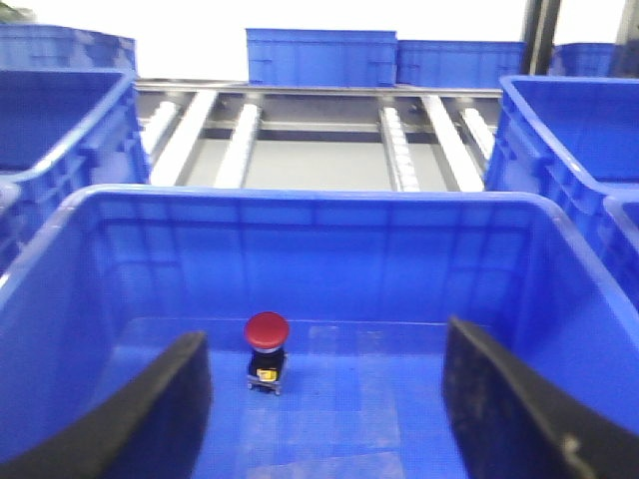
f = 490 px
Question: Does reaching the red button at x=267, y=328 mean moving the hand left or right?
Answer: Left, as far as I can tell.

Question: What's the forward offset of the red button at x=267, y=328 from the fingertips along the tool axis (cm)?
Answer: Looks like 27.2 centimeters.

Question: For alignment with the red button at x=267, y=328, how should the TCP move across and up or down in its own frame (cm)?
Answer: You'd move 4.8 centimeters left and 16.2 centimeters down.

